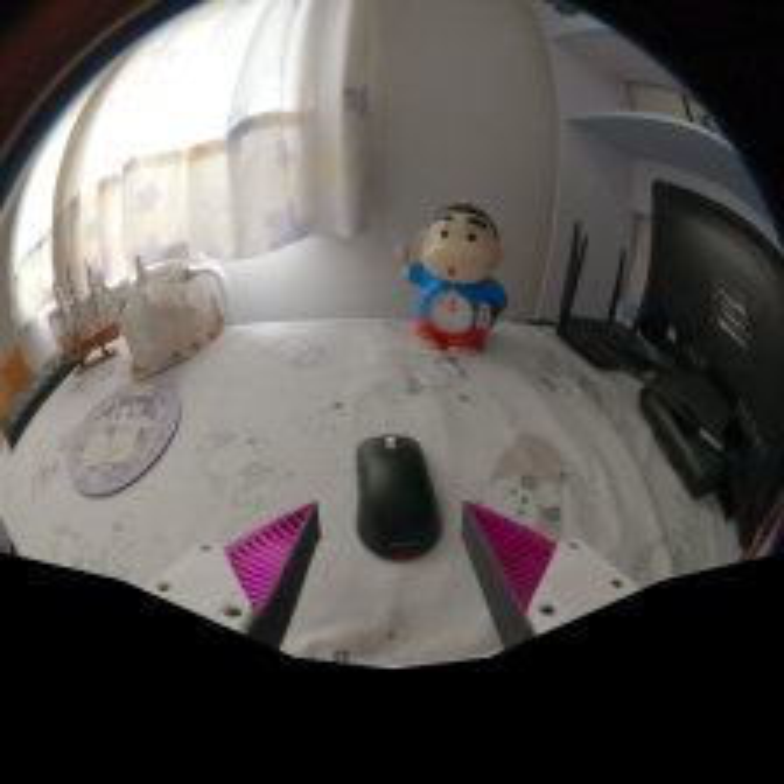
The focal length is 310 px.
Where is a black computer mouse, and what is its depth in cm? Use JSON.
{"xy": [397, 495], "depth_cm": 23.4}
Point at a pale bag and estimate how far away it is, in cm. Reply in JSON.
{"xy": [169, 320], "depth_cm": 37.9}
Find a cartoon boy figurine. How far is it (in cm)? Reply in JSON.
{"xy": [456, 281], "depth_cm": 38.9}
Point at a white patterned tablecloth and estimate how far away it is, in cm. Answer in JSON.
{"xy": [281, 414], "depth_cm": 33.7}
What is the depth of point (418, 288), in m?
0.748
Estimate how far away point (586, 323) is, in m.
0.518
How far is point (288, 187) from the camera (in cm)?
52.2
